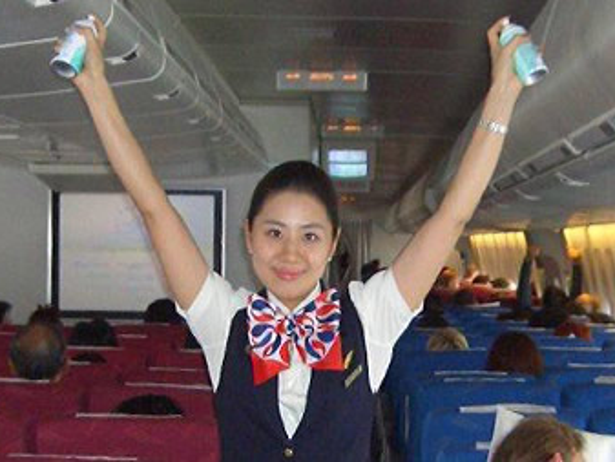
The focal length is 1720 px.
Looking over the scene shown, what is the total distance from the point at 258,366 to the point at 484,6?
8.70 meters

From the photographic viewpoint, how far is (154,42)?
8408mm

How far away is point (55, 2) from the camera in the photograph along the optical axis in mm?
5879

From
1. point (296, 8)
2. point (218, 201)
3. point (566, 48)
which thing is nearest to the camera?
point (566, 48)

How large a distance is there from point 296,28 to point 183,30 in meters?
0.83

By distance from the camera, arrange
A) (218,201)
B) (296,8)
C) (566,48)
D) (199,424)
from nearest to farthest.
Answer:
1. (199,424)
2. (566,48)
3. (296,8)
4. (218,201)

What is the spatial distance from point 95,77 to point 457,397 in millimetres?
6031

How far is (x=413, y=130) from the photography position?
22.8m

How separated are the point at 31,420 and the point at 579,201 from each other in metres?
9.88

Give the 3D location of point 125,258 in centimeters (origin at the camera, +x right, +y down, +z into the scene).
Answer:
(-191, 29, 1856)

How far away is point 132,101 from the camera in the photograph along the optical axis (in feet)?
32.3

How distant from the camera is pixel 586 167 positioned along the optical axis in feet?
35.9

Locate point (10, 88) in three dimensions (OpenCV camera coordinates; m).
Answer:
(-1.46, -0.70, 8.74)

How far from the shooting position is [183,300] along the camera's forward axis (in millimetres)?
2973

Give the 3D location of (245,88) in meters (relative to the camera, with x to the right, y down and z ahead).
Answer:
(-0.63, -1.47, 17.93)

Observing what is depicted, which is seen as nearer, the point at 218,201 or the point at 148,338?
the point at 148,338

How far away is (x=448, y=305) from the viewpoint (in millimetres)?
27167

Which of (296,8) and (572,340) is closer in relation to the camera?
(296,8)

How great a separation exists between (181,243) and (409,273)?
39 cm

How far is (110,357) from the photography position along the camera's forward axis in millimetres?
12192

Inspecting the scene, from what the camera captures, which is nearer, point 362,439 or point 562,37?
point 362,439

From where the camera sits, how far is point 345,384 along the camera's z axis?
288 centimetres

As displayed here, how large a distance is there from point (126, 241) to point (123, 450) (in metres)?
12.1
